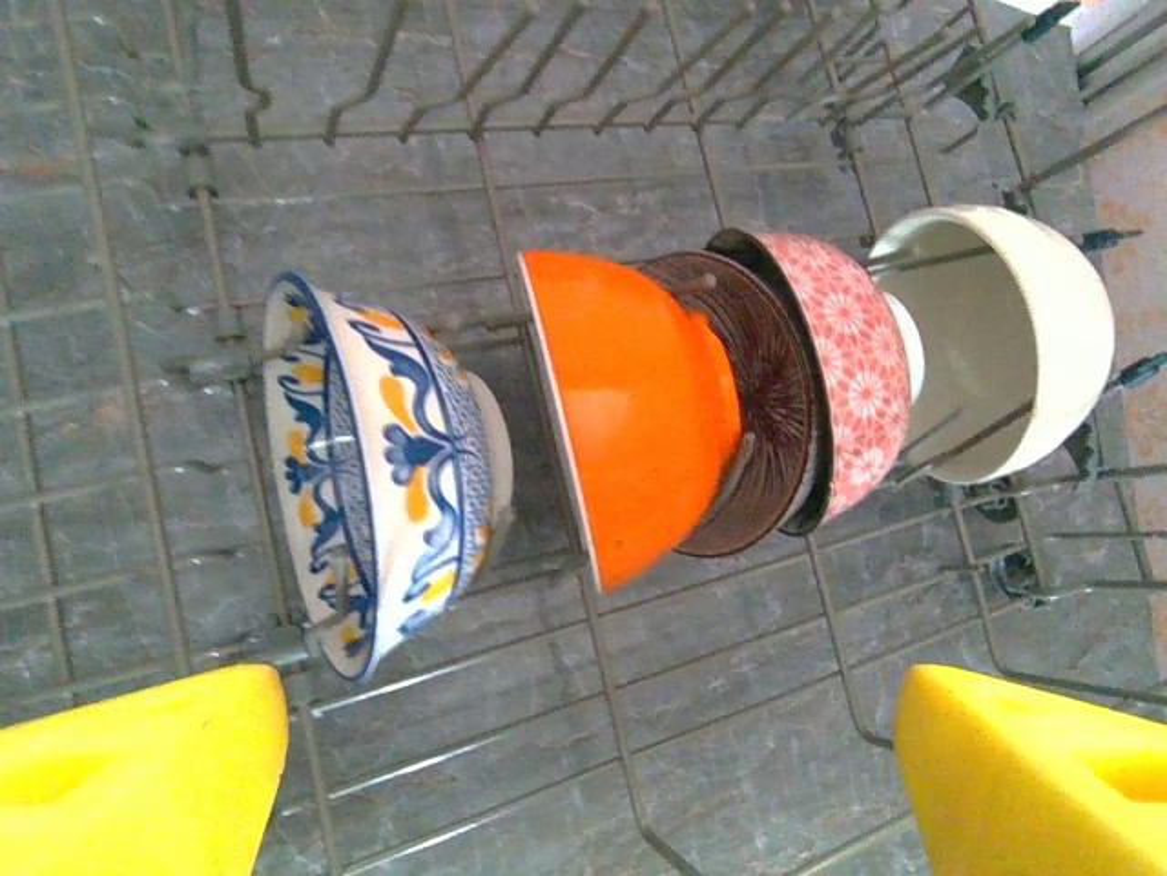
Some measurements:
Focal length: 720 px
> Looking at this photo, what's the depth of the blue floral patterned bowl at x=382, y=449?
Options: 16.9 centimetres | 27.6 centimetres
16.9 centimetres
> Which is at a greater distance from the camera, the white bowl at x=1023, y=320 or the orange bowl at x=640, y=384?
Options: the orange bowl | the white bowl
the white bowl
